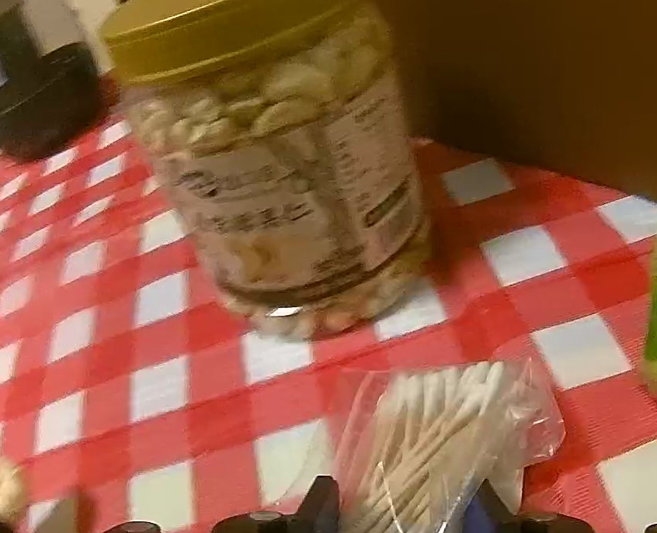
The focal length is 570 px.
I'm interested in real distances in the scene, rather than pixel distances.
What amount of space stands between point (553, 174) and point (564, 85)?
50mm

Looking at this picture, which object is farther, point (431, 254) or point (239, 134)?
point (431, 254)

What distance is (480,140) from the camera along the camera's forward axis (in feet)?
0.896

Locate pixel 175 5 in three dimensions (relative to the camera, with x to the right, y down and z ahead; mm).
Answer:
(-48, -81, 162)

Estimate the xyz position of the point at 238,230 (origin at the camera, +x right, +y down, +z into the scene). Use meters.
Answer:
(-0.031, -0.013, 0.197)

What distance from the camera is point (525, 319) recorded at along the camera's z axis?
203 millimetres

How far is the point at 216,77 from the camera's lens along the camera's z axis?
165 millimetres

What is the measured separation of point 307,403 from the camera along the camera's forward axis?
0.691 ft

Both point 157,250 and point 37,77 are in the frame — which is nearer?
point 157,250

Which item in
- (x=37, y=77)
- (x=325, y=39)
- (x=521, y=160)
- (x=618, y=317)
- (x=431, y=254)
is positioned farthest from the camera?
(x=37, y=77)

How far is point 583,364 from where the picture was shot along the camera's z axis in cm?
18.1

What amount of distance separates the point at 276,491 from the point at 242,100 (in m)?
0.127

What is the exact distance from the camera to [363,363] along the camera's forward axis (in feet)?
0.711

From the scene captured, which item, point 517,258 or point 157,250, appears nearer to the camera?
point 517,258

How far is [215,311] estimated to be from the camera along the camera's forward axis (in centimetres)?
26.1

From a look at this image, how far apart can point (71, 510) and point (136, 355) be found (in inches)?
3.06

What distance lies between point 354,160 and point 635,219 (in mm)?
123

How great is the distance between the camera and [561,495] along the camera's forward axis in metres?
0.151

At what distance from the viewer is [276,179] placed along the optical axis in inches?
7.20

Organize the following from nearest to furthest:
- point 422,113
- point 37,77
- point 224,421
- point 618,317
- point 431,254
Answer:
point 618,317 < point 224,421 < point 431,254 < point 422,113 < point 37,77

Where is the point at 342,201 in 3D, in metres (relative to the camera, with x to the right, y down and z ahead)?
(0.004, -0.022, 0.196)

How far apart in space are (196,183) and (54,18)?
374 mm

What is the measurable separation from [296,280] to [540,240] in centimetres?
10.1
